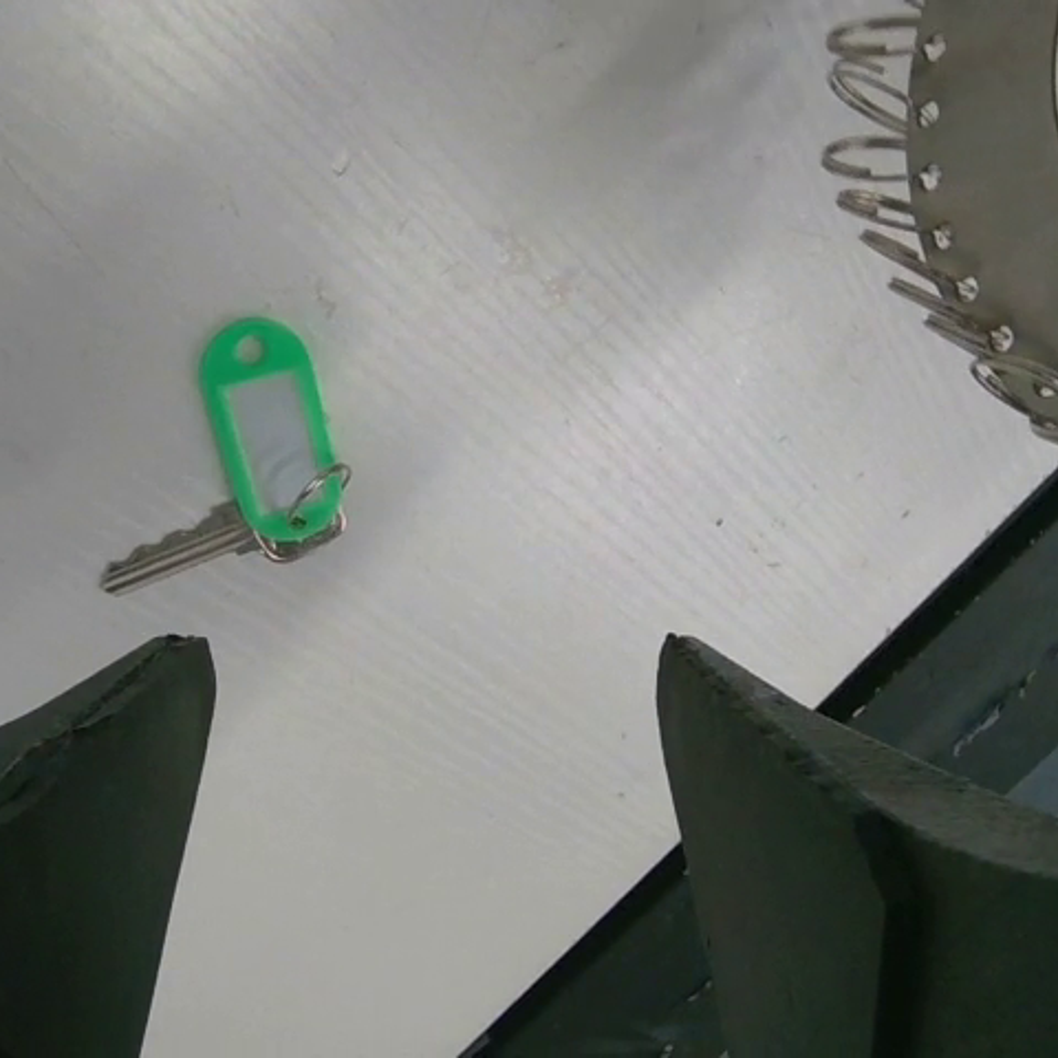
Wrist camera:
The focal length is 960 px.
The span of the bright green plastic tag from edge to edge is 2.3 cm.
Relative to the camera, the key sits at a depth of 20.8 cm.
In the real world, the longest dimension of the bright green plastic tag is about 5.0 cm.
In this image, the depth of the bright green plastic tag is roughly 19.5 cm.
